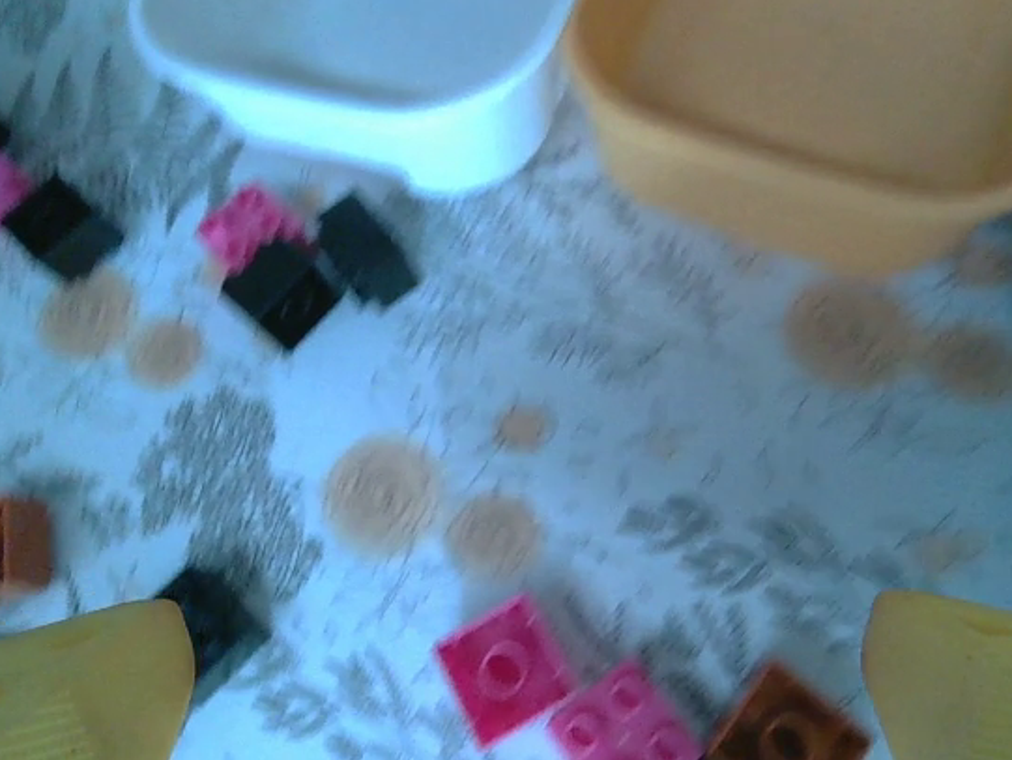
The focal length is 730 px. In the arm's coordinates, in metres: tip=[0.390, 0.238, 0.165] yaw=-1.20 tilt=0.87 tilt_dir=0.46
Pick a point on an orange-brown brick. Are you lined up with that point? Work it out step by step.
Orange-brown brick: pixel (784, 730)
Going straight down, the gripper lands at: (569, 661)
Offset right in the image: about 0.058 m
Offset up in the image: about -0.018 m
Image right, in the arm's axes = (cos(yaw), sin(yaw)) = (cos(-1.20), sin(-1.20)) = (0.362, -0.932)
Image up, in the arm's axes = (-sin(yaw), cos(yaw)) = (0.932, 0.362)
Move = offset right * image right + offset up * image up = 0.058 * (0.362, -0.932) + (-0.018) * (0.932, 0.362) = (0.004, -0.061) m
Target = tip + move = (0.390, 0.238) + (0.004, -0.061) = (0.394, 0.177) m
Distance to move = sqrt(0.004^2 + (-0.061)^2) = 0.061 m
Lined up (within 0.02 m)? 0.061 >= 0.02, so no
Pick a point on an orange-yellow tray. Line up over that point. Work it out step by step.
Orange-yellow tray: pixel (831, 73)
Going straight down, the gripper lands at: (569, 661)
Offset right in the image: about 0.115 m
Offset up in the image: about 0.217 m
Image right, in the arm's axes = (cos(yaw), sin(yaw)) = (cos(-1.20), sin(-1.20)) = (0.362, -0.932)
Image up, in the arm's axes = (-sin(yaw), cos(yaw)) = (0.932, 0.362)
Move = offset right * image right + offset up * image up = 0.115 * (0.362, -0.932) + 0.217 * (0.932, 0.362) = (0.244, -0.029) m
Target = tip + move = (0.390, 0.238) + (0.244, -0.029) = (0.634, 0.209) m
Distance to move = sqrt(0.244^2 + (-0.029)^2) = 0.246 m
Lined up before the move (within 0.02 m)? 0.246 >= 0.02, so no
